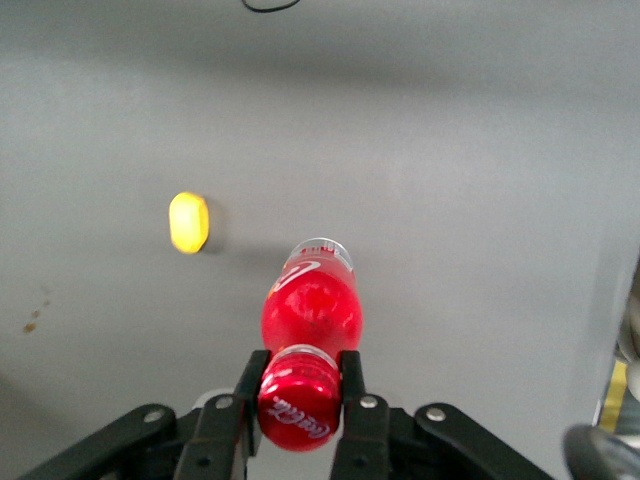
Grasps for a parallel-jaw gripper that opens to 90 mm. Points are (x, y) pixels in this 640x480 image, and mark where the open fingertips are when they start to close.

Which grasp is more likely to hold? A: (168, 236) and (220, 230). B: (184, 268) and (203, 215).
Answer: A

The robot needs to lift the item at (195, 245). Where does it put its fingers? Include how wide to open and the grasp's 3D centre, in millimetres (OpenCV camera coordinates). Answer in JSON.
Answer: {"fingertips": [[164, 213], [220, 229]], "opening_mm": 82, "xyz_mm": [-184, -27, 537]}

